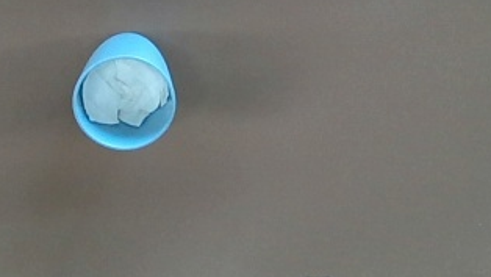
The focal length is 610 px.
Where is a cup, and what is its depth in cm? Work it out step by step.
Pixel: (121, 135)
Opposite edges: (101, 144), (154, 45)
Apparent size = √((154 - 101)² + (144 - 45)²) = 112 px
True size ≈ 9.1 cm
Distance from the camera = focal length × true size / apparent size = 610 × 9.1 / 112 = 49.6 cm
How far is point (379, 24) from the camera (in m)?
0.557
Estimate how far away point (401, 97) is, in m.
0.582
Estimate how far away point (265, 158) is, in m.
0.600
